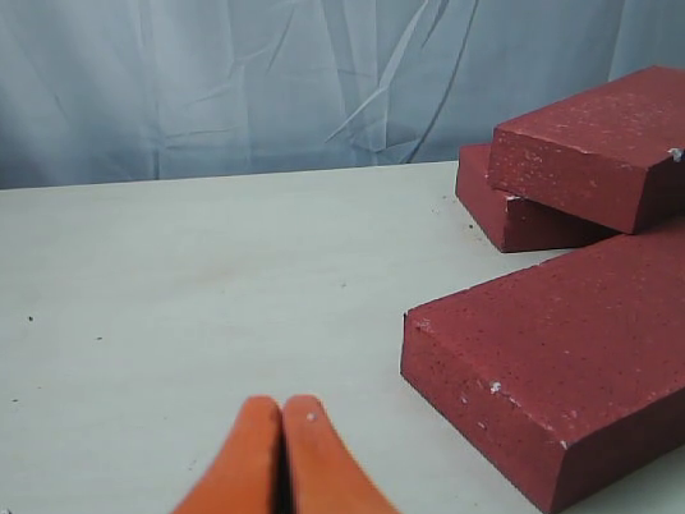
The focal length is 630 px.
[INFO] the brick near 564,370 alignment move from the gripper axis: 5.6 inches to the right / 3.3 inches down
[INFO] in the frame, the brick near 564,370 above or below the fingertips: above
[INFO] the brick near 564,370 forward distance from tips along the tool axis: 7.1 inches
